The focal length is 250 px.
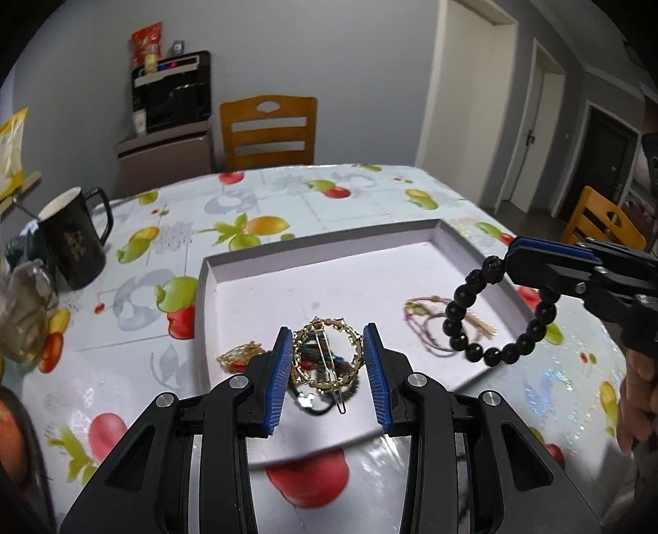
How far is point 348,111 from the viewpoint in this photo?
1202 millimetres

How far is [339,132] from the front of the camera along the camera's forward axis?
50.09 inches

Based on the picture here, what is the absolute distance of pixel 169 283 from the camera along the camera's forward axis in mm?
245

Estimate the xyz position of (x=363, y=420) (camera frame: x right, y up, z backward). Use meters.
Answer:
(0.025, -0.107, -0.159)

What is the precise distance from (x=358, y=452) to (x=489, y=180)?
2.526 meters

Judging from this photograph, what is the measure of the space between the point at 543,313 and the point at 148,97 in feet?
4.523

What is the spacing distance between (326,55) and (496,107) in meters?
1.570

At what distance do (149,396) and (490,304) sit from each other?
1.155ft

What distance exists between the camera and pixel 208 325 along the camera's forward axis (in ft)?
0.633

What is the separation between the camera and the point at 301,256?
26.8 cm

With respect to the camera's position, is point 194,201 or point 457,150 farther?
point 457,150

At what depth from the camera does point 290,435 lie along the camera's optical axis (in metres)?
0.147

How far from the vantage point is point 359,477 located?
12.8 cm

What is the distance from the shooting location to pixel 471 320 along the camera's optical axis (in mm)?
234

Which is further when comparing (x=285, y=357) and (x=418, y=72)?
(x=418, y=72)

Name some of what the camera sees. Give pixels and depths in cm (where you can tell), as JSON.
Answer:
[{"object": "wooden chair", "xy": [269, 131], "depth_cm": 93.6}, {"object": "pink cord bracelet", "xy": [431, 318]}, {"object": "grey tray", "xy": [324, 249], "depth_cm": 27.4}, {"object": "round gold hair clip", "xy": [327, 357]}, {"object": "black mug", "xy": [75, 237]}]

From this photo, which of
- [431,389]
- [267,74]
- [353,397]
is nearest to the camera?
[431,389]

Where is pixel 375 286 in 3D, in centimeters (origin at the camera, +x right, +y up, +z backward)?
(4.8, -1.5, -26.2)
